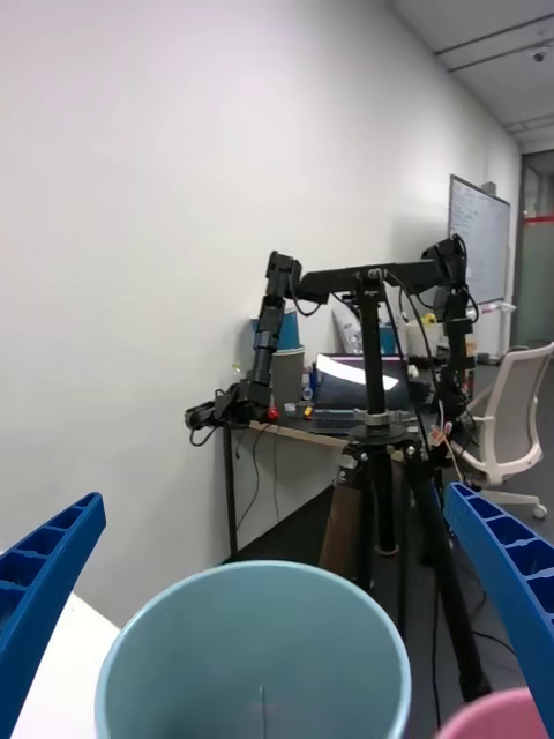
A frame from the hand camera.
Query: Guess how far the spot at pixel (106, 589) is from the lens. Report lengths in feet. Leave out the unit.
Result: 4.8
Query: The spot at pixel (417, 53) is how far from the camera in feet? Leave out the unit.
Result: 9.7
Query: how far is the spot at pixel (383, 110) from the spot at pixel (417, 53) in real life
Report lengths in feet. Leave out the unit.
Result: 2.3
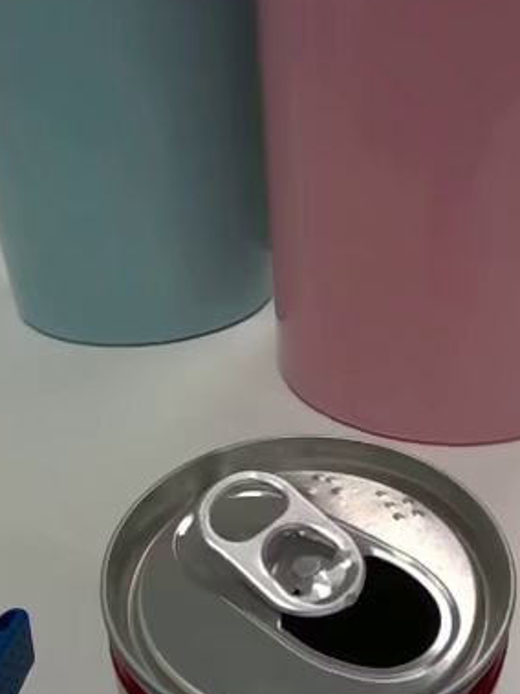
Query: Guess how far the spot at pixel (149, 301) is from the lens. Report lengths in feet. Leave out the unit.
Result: 1.2
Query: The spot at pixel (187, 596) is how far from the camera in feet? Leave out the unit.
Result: 0.3
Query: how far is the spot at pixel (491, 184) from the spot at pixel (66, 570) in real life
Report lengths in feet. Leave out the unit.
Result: 0.6
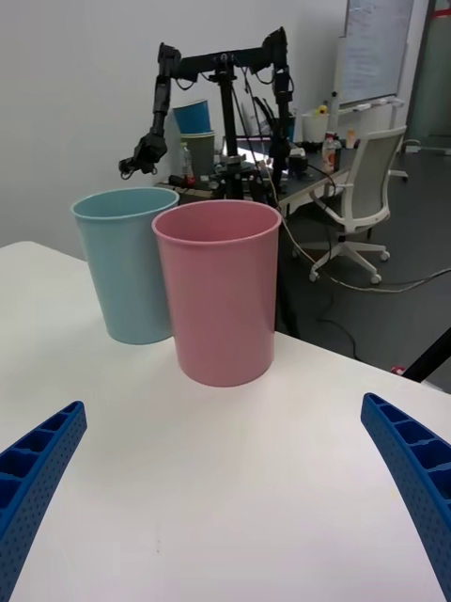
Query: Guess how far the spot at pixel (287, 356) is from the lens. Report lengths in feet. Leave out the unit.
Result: 1.9
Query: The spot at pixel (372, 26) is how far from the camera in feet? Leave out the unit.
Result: 10.3
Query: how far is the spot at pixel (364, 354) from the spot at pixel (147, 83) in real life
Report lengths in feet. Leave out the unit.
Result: 5.7
